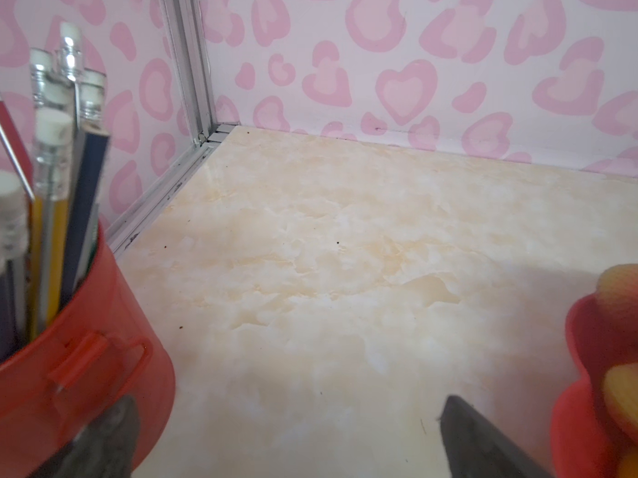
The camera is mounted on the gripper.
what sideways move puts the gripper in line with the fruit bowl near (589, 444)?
14.6 cm right.

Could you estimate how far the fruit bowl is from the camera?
14.7 cm.

